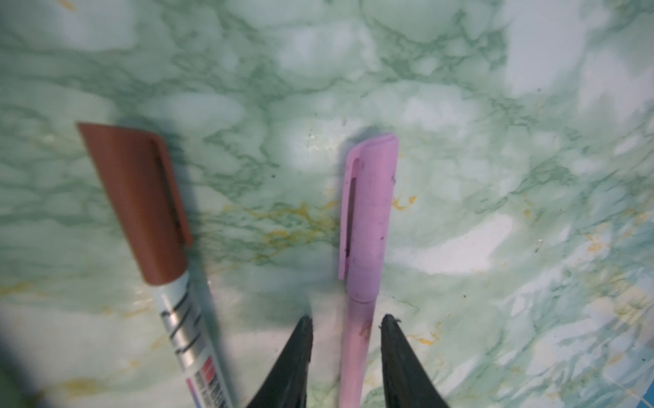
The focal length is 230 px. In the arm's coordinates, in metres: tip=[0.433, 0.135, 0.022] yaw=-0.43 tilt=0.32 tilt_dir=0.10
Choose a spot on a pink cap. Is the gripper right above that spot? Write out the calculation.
Pink cap: at (370, 211)
Spot straight below the gripper: (338, 315)
Gap right in the image ≈ 0.008 m
Gap up in the image ≈ 0.050 m
Image right, in the arm's axes = (cos(yaw), sin(yaw)) = (cos(-0.43), sin(-0.43)) = (0.909, -0.417)
Image up, in the arm's axes = (-sin(yaw), cos(yaw)) = (0.417, 0.909)
Move = gap right × image right + gap up × image up = 0.008 × (0.909, -0.417) + 0.050 × (0.417, 0.909) = (0.028, 0.042) m
Target = tip + move = (0.433, 0.135) + (0.028, 0.042) = (0.461, 0.177) m
Length of the move = √(0.028² + 0.042²) = 0.050 m
Lined up (within 0.02 m)? 0.050 ≥ 0.02, so no
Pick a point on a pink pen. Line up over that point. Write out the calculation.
Pink pen: at (357, 353)
Spot straight below the gripper: (338, 315)
Gap right in the image ≈ -0.001 m
Gap up in the image ≈ 0.011 m, ignoring height (the point only appears below the landing spot because of the viewpoint)
Image right, in the arm's axes = (cos(yaw), sin(yaw)) = (cos(-0.43), sin(-0.43)) = (0.909, -0.417)
Image up, in the arm's axes = (-sin(yaw), cos(yaw)) = (0.417, 0.909)
Move = gap right × image right + gap up × image up = -0.001 × (0.909, -0.417) + 0.011 × (0.417, 0.909) = (0.004, 0.010) m
Target = tip + move = (0.433, 0.135) + (0.004, 0.010) = (0.437, 0.145) m
Length of the move = √(0.004² + 0.010²) = 0.011 m
Lined up before moving (within 0.02 m)? 0.011 < 0.02, so yes
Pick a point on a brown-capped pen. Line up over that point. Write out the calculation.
Brown-capped pen: at (141, 201)
Spot straight below the gripper: (338, 315)
Gap right in the image ≈ -0.053 m
Gap up in the image ≈ 0.059 m
Image right, in the arm's axes = (cos(yaw), sin(yaw)) = (cos(-0.43), sin(-0.43)) = (0.909, -0.417)
Image up, in the arm's axes = (-sin(yaw), cos(yaw)) = (0.417, 0.909)
Move = gap right × image right + gap up × image up = -0.053 × (0.909, -0.417) + 0.059 × (0.417, 0.909) = (-0.024, 0.076) m
Target = tip + move = (0.433, 0.135) + (-0.024, 0.076) = (0.409, 0.211) m
Length of the move = √((-0.024)² + 0.076²) = 0.080 m
Lined up before moving (within 0.02 m)? 0.080 ≥ 0.02, so no
